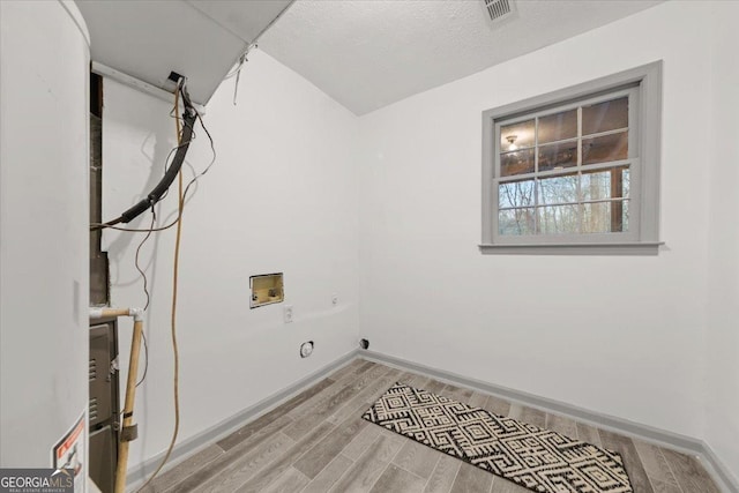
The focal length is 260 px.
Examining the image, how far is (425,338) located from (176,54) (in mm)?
2311

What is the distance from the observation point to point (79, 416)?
0.57 m

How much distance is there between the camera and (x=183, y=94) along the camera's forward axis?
3.89 ft

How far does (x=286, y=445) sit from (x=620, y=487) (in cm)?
160

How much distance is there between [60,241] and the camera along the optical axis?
0.50 m

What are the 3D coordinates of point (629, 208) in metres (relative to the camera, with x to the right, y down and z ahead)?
(1.54, -0.23, 1.56)

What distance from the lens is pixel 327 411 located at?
1.73m

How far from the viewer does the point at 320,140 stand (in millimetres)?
2209

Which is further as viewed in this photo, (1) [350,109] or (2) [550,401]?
(1) [350,109]

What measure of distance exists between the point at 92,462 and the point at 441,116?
2.67 metres

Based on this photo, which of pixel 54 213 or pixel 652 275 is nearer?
pixel 54 213

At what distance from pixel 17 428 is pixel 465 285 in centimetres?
210

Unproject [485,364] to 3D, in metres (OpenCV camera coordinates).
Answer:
(0.87, 0.88, 1.97)

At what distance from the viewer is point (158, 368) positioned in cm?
128

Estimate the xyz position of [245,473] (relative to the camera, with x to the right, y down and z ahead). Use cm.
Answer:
(-59, 109, 126)

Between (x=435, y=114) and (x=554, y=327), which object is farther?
(x=435, y=114)

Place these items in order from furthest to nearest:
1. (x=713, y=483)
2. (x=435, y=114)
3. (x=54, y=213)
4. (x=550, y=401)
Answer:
(x=435, y=114)
(x=550, y=401)
(x=713, y=483)
(x=54, y=213)

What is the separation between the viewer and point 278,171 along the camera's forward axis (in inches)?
73.0

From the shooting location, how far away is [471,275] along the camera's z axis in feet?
6.68

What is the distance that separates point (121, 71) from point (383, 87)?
168 cm

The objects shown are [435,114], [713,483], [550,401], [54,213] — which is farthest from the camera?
[435,114]

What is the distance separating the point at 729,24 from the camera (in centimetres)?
122

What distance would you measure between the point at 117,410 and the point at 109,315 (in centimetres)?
40
